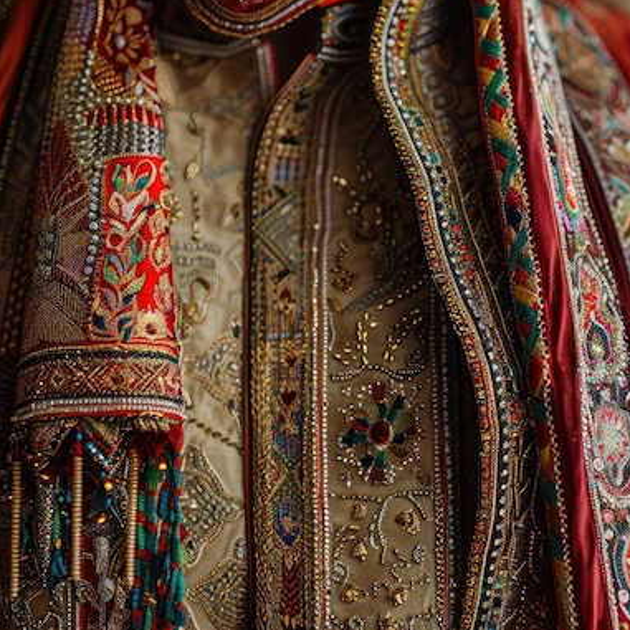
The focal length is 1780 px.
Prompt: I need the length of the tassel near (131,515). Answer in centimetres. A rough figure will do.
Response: 8 centimetres

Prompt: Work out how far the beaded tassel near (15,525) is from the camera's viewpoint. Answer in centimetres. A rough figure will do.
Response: 102 centimetres

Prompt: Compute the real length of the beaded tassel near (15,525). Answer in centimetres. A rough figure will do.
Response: 9 centimetres

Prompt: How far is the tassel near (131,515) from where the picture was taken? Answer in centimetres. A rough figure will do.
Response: 103 centimetres

